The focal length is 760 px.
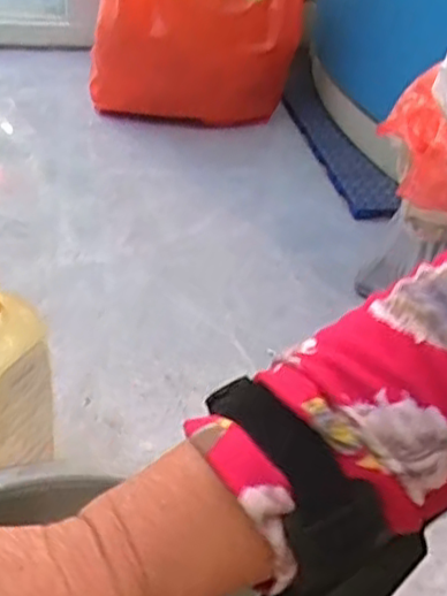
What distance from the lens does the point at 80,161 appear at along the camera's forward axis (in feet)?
3.694

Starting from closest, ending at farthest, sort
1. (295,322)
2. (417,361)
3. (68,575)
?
(68,575) → (417,361) → (295,322)

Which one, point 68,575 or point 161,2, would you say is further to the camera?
point 161,2

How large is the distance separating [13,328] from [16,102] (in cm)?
75.4

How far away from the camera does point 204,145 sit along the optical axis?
1.132 metres

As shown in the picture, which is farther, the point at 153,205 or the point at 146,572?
the point at 153,205

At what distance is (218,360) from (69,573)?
57.8 cm

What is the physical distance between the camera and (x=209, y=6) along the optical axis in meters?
1.059

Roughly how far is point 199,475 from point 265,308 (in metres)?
0.641

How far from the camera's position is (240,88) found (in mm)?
1183

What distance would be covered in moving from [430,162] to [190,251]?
1.125 feet

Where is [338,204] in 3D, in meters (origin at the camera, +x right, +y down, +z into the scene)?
(0.160, -0.131, 1.069)

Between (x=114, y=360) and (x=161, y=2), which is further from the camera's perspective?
(x=161, y=2)

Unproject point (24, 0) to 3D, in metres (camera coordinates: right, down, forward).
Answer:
(-0.364, -0.546, 1.366)

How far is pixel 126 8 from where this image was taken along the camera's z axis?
1098 mm

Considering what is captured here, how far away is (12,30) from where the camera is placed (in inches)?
52.08

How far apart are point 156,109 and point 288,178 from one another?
0.257 m

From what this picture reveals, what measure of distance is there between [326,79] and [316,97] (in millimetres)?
50

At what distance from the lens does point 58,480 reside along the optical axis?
54.2 cm

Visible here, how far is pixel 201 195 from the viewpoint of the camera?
3.394 feet

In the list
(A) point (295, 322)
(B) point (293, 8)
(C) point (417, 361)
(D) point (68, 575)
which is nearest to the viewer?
(D) point (68, 575)

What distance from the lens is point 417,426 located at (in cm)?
26.0

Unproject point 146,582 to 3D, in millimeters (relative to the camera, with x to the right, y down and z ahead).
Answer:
(-25, 91, 242)
